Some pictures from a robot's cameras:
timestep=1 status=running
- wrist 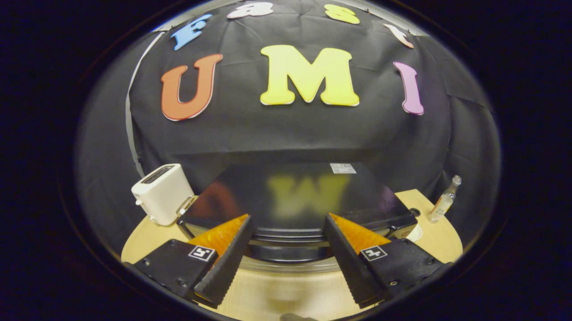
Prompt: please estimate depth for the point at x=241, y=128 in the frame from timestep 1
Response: 451 mm.

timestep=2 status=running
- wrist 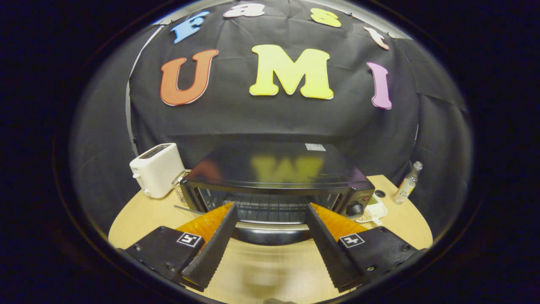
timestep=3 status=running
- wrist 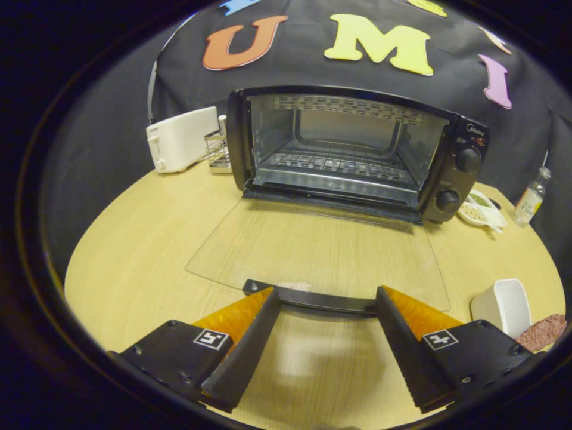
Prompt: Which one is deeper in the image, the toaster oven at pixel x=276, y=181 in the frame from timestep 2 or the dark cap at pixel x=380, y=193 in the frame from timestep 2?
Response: The dark cap.

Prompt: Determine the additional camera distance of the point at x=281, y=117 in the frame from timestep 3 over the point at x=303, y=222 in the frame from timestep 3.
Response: 65 mm.

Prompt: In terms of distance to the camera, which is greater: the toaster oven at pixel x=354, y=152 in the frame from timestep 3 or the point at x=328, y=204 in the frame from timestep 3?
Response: The toaster oven at pixel x=354, y=152 in the frame from timestep 3.

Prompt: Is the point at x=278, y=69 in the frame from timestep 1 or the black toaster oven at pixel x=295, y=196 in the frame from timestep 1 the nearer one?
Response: The black toaster oven at pixel x=295, y=196 in the frame from timestep 1.

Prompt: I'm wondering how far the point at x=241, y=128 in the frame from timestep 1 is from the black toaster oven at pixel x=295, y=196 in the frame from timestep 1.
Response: 355 mm.

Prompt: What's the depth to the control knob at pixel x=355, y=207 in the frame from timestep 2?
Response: 194 mm.

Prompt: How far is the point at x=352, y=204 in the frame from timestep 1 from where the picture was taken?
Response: 177 mm.

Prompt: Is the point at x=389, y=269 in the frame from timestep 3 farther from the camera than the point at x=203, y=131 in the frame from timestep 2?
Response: No.

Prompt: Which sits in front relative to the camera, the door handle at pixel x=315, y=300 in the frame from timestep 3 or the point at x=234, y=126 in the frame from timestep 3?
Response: The door handle at pixel x=315, y=300 in the frame from timestep 3.

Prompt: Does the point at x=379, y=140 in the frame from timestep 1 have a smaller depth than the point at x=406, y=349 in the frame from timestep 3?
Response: No.

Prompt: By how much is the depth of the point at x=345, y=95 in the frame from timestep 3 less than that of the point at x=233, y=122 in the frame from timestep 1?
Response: 276 mm.

